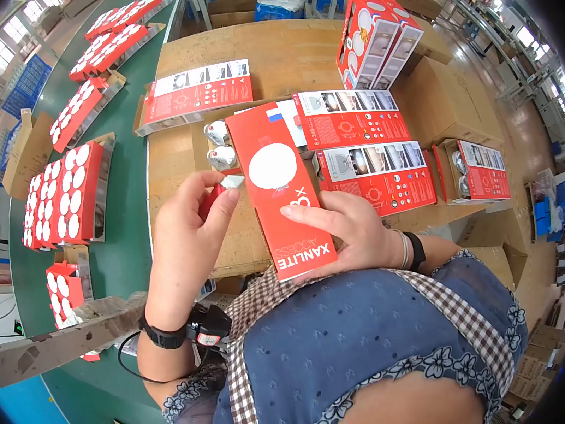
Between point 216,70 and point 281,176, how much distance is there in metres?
0.530

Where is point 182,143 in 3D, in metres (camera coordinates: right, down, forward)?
(-0.268, -0.185, 0.517)

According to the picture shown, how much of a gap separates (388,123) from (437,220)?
0.330m

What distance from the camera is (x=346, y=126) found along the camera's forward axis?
510 millimetres

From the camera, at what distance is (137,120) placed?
0.519 meters

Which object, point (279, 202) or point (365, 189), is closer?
point (279, 202)

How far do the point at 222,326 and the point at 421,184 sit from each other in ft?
1.829

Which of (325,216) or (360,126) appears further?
(360,126)

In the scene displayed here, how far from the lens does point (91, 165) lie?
0.453m

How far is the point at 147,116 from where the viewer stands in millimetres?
485

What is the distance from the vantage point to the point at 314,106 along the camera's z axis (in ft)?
1.694

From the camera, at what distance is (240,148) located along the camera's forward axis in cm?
21.5

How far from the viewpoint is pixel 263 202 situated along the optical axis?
0.209 metres

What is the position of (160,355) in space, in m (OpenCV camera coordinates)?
(-0.143, 0.174, 0.187)

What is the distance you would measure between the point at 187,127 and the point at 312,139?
13.27 inches

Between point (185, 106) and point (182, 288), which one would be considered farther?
point (185, 106)

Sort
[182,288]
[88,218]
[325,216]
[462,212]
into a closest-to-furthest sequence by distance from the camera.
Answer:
[182,288] → [325,216] → [88,218] → [462,212]

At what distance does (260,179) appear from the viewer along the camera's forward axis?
21.1 centimetres

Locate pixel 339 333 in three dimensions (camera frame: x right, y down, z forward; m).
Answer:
(0.052, 0.106, 0.164)

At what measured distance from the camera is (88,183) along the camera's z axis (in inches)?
17.60

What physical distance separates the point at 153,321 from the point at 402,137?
0.659m

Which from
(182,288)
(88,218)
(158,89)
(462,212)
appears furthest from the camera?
(462,212)

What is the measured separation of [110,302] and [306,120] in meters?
0.602
